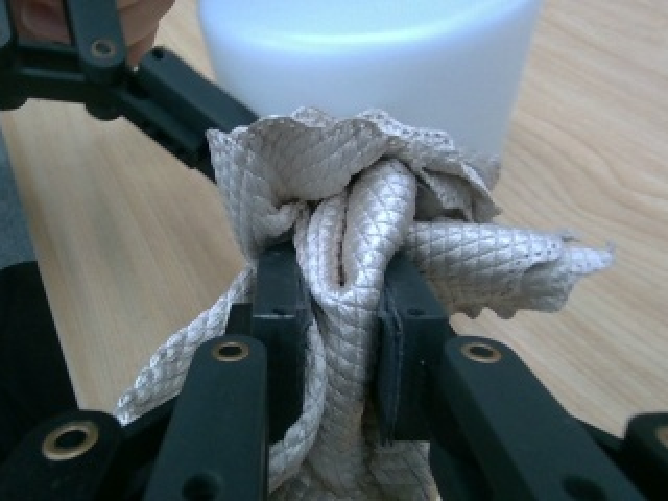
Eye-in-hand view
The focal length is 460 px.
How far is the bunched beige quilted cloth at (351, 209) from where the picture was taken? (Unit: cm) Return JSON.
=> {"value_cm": 9.4}
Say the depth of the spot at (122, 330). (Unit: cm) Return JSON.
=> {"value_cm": 19.0}
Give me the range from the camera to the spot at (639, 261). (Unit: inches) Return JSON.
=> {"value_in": 7.6}
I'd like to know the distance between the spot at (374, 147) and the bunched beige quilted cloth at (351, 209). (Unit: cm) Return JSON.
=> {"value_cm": 1.4}
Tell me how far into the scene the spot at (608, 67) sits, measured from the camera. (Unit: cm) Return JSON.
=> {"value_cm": 27.6}
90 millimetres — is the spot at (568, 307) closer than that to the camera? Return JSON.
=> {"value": false}
